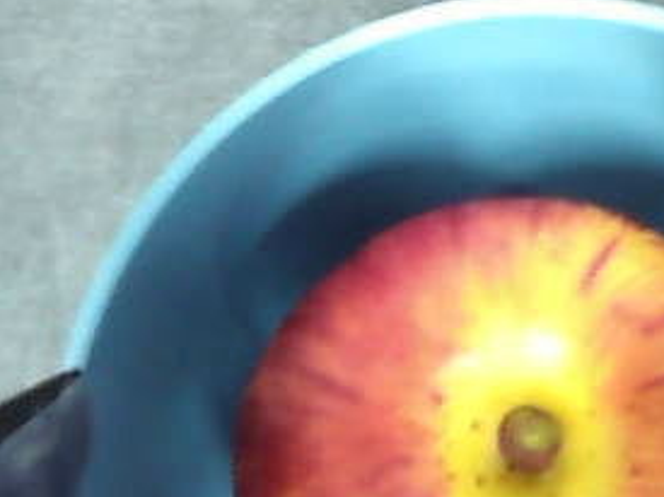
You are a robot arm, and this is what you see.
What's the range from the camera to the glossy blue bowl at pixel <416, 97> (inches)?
6.1in
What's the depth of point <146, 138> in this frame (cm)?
21.3cm
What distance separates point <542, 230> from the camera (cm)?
13.2cm
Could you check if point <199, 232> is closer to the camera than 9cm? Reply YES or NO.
NO
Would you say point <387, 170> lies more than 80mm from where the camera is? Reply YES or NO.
YES
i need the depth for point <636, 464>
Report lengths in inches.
4.8in
